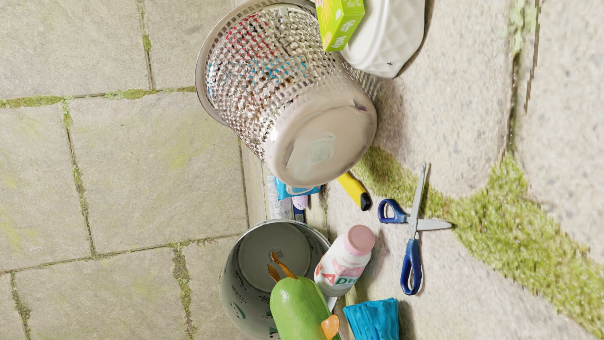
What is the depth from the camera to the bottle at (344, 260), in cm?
66.2
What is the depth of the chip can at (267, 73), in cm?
87.1
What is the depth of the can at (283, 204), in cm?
107.0
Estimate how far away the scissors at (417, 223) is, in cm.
48.9
